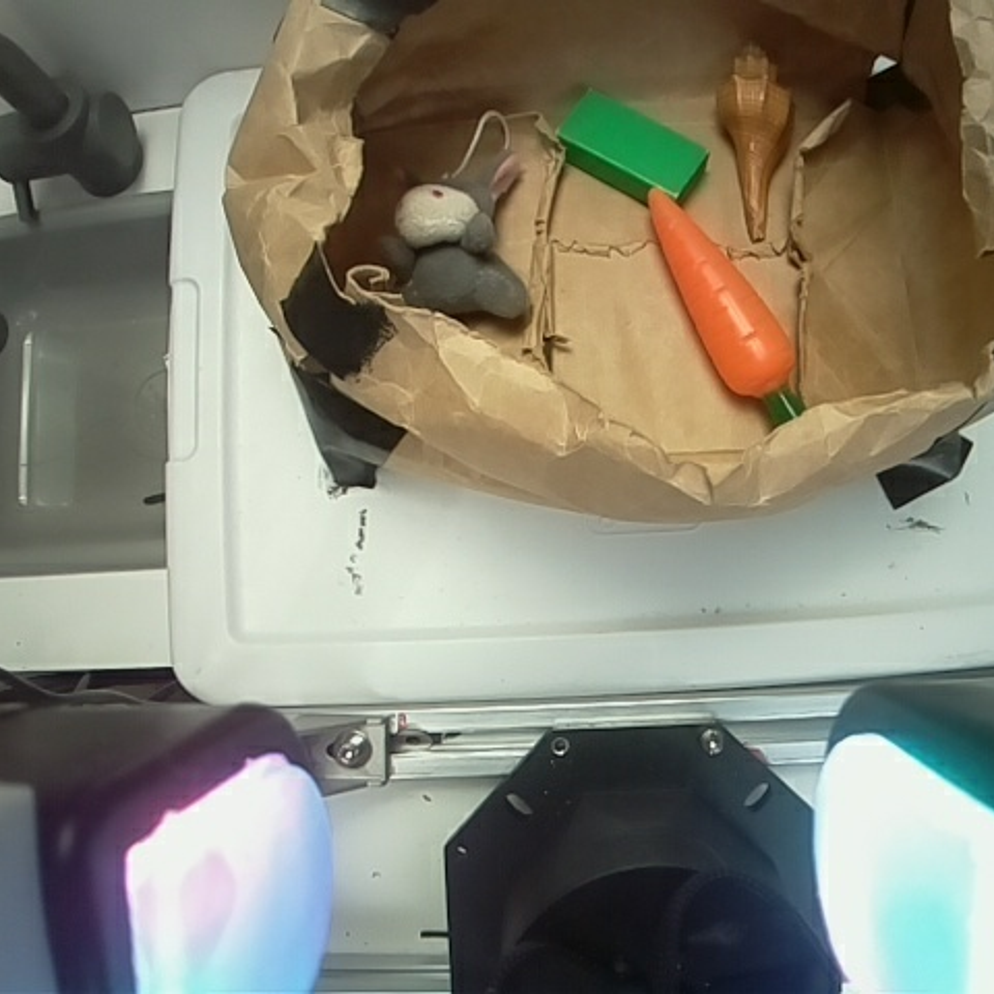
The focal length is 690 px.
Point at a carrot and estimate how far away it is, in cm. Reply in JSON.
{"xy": [721, 305], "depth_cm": 26.6}
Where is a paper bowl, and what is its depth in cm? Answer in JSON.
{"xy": [537, 446], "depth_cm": 16.9}
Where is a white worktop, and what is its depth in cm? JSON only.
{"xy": [642, 593], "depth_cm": 28.3}
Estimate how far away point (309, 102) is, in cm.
20.0
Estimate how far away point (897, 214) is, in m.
0.28
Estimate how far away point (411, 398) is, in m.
0.18
